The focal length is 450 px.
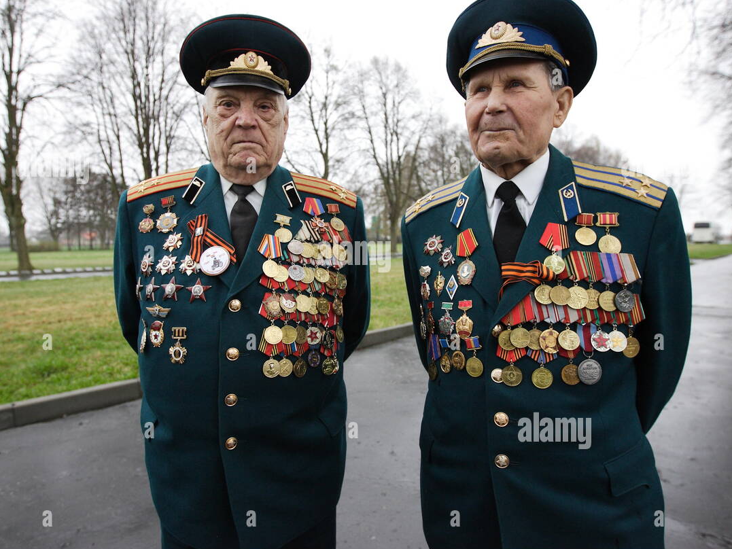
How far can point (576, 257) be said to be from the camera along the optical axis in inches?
61.8

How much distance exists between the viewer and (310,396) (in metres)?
1.80

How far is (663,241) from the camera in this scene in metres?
1.57

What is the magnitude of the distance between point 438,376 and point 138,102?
68.5 feet

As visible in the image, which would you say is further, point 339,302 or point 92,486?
point 92,486

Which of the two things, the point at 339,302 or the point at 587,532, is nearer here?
the point at 587,532

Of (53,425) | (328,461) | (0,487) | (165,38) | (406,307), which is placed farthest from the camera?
(165,38)

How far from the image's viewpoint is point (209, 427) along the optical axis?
1664mm

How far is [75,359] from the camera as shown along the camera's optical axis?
567 centimetres

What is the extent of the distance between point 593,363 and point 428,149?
31.9 m

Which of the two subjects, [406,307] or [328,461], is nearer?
[328,461]

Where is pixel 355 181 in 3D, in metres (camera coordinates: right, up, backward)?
(-0.70, 5.80, -28.35)

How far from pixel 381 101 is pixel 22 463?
28.9 m

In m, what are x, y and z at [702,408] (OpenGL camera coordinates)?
(3.59, -1.44, -4.91)

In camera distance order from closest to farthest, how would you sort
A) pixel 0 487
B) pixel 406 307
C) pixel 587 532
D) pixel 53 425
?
pixel 587 532 → pixel 0 487 → pixel 53 425 → pixel 406 307

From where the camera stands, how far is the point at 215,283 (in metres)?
1.75

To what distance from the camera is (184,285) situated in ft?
5.79

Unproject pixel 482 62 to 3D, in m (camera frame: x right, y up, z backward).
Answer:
(0.40, 0.72, -1.58)

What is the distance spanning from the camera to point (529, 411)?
1.49 m

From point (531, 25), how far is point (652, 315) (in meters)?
1.11

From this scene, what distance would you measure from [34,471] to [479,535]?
3.37 metres

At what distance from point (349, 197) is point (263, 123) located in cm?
57

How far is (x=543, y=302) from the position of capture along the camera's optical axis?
1.55 m
